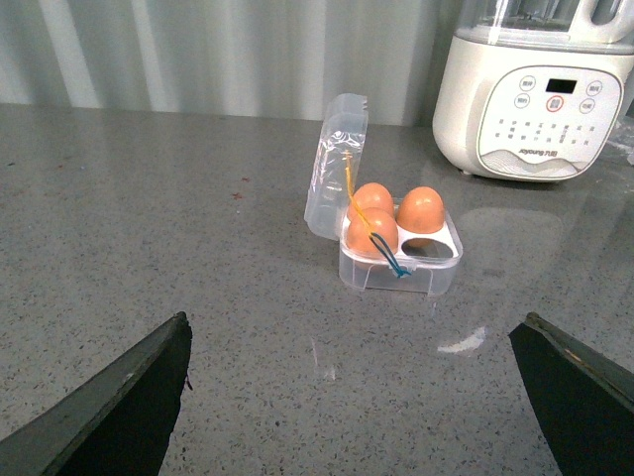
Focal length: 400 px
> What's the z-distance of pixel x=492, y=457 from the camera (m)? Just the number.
0.208
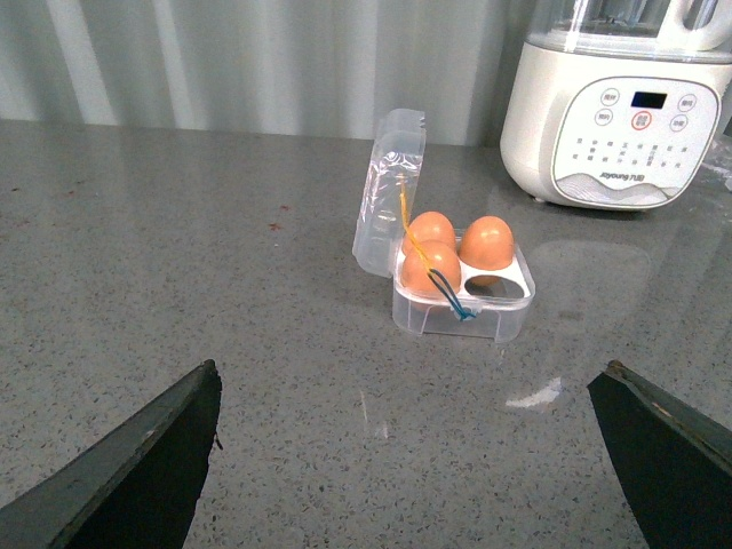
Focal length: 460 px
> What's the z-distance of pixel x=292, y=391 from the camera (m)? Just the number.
0.271
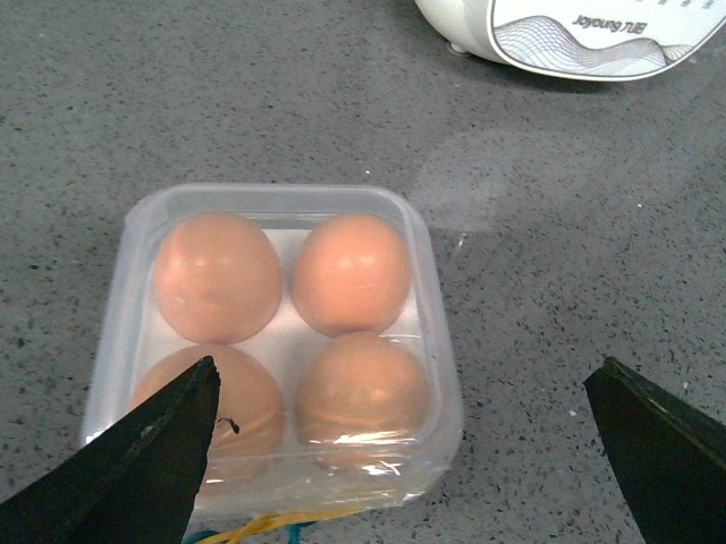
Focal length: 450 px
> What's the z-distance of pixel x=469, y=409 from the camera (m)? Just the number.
0.179
